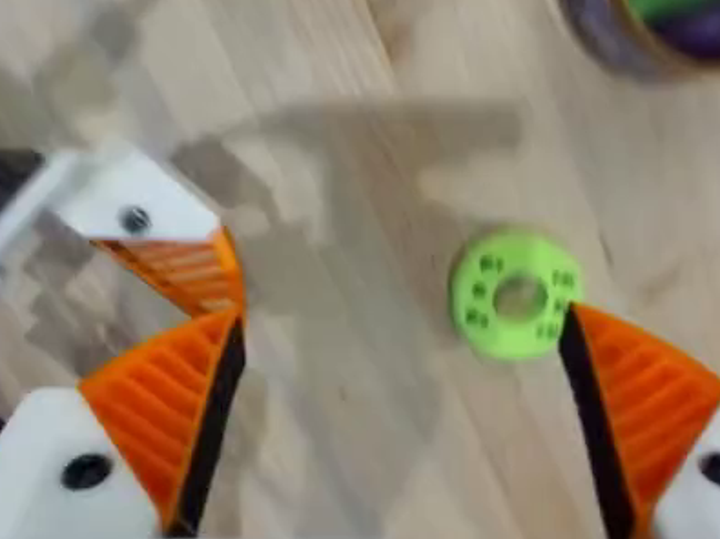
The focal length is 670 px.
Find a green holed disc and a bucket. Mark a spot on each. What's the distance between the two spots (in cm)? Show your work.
Green holed disc: pixel (516, 281), depth ≈ 46.2 cm
Bucket: pixel (633, 48), depth ≈ 36.8 cm
Offset across the image ≈ 13.5 cm
Depth offset = 46.2 - 36.8 = 9.4 cm
Distance = √(offset across the image² + depth offset²) = √(13.5² + 9.4²) = 16.5 cm
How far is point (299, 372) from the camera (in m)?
0.466
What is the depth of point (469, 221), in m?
0.452
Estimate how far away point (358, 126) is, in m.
0.428
